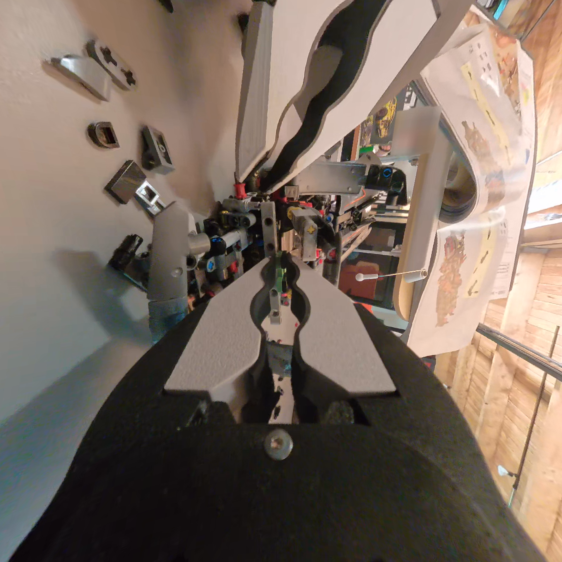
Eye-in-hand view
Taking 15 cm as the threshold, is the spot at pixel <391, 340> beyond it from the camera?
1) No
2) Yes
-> 1) No
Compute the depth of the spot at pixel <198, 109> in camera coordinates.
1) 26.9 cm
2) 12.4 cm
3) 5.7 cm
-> 2) 12.4 cm
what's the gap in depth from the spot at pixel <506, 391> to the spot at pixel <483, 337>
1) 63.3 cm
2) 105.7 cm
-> 1) 63.3 cm
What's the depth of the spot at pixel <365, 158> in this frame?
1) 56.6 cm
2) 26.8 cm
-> 2) 26.8 cm
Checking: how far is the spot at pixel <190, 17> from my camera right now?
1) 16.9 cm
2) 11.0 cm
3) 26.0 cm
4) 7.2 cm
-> 2) 11.0 cm
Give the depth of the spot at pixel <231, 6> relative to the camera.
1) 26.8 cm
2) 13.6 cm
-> 2) 13.6 cm
